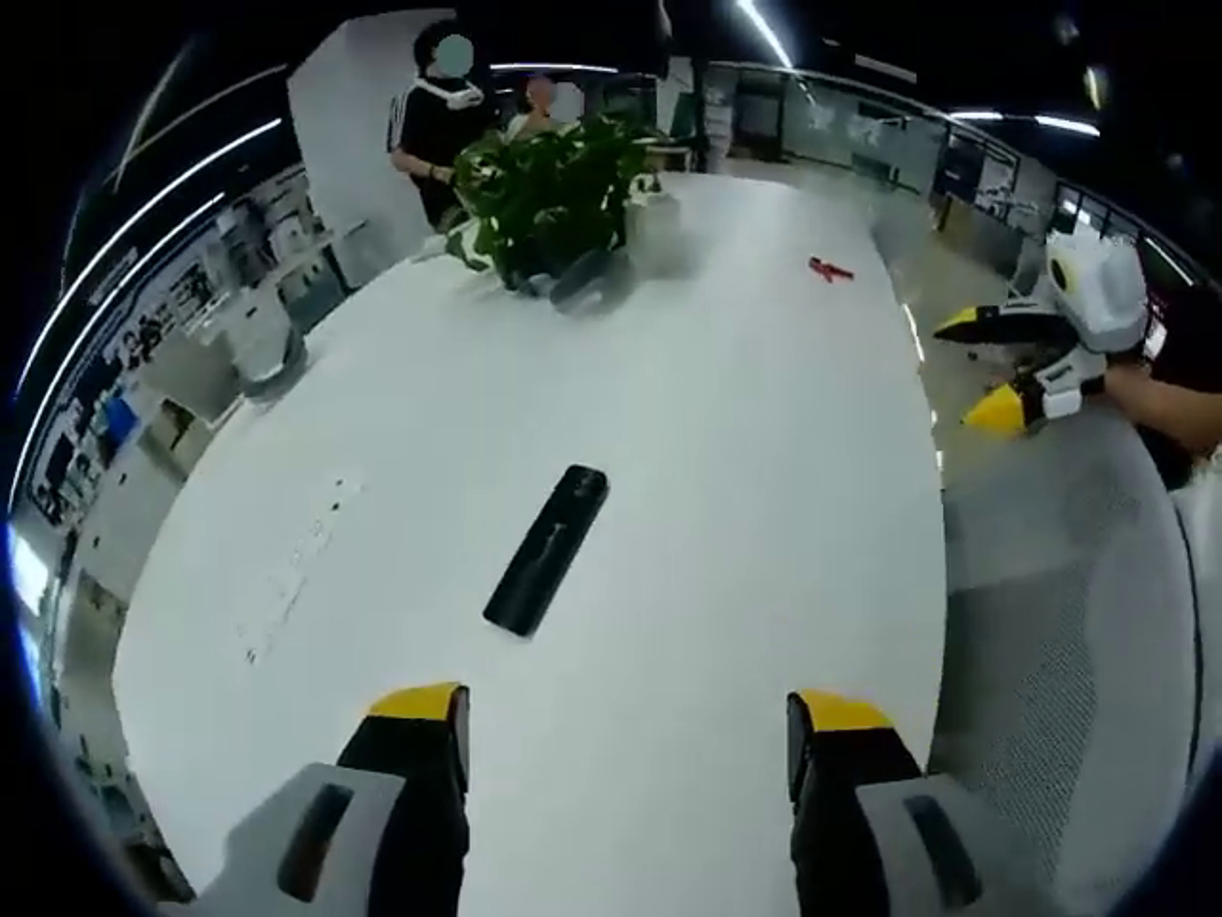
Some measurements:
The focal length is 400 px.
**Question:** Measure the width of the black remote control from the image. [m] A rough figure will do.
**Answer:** 0.04 meters.

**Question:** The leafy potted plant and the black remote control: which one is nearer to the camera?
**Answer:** The black remote control.

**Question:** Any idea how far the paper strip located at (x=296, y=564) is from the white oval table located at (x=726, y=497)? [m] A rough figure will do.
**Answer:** 0.45 meters.

